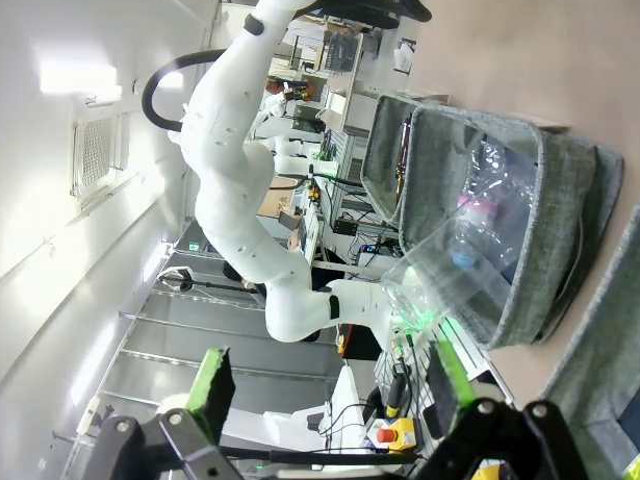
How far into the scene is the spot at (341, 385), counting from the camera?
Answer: About 116.7 cm
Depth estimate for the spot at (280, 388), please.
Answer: About 356.6 cm
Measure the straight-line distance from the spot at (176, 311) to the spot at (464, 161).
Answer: About 409.9 cm
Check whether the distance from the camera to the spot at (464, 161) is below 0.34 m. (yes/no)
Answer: No
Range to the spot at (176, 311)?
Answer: About 404.7 cm
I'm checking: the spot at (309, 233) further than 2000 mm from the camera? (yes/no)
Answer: Yes
